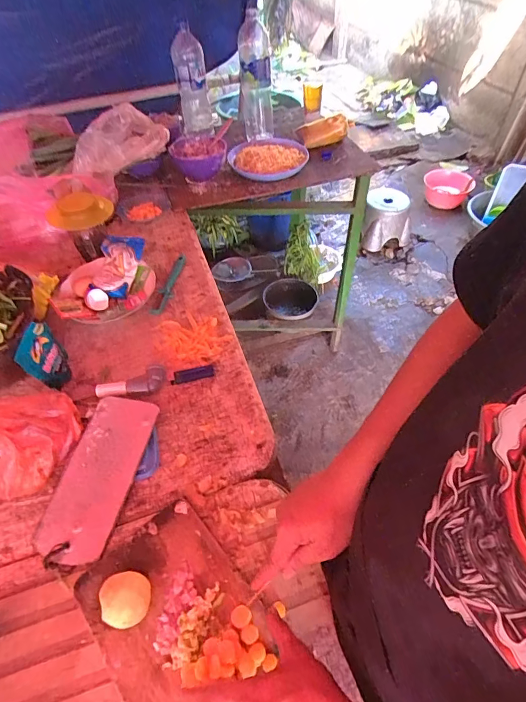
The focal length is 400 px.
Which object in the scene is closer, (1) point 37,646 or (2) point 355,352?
(1) point 37,646

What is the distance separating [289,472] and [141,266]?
2.970 ft

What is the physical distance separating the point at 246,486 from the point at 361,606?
254 millimetres

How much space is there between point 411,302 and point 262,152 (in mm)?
1123

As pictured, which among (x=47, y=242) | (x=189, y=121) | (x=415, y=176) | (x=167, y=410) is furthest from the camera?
(x=415, y=176)

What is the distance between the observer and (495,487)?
216 mm

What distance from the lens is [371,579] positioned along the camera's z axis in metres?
0.322

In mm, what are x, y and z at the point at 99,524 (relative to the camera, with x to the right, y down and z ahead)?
(-220, 233, 544)

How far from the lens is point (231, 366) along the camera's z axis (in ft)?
2.294

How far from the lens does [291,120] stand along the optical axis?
1.311 meters

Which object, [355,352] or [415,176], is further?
[415,176]

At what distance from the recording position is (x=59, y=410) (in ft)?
1.988

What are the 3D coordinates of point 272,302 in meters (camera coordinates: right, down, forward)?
(0.044, -0.216, 1.786)

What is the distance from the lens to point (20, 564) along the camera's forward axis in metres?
0.526

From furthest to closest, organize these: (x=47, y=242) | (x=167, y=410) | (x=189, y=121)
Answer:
1. (x=189, y=121)
2. (x=47, y=242)
3. (x=167, y=410)

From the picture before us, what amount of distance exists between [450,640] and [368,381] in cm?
144.1

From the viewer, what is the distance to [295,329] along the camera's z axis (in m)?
1.655

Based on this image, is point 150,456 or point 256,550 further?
point 150,456

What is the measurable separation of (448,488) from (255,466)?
375 mm

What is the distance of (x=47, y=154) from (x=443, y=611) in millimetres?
1081

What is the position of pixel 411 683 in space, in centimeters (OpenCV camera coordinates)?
(10.4, 23.2, 28.2)

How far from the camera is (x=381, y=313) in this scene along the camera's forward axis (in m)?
1.874

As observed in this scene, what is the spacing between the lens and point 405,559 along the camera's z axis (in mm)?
281
